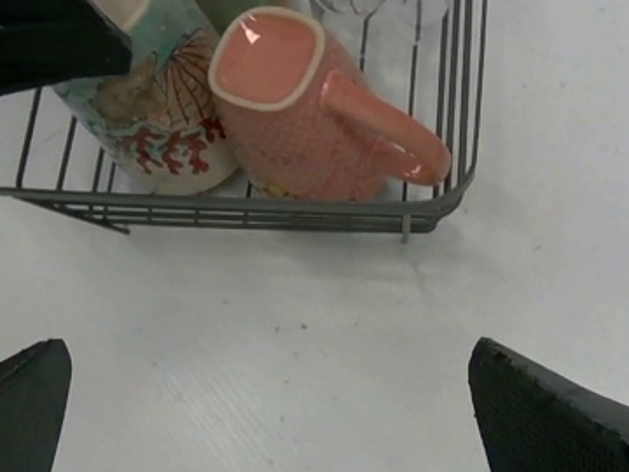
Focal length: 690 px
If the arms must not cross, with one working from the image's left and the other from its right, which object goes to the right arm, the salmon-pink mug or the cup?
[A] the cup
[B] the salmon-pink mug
B
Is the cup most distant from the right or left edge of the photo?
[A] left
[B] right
B
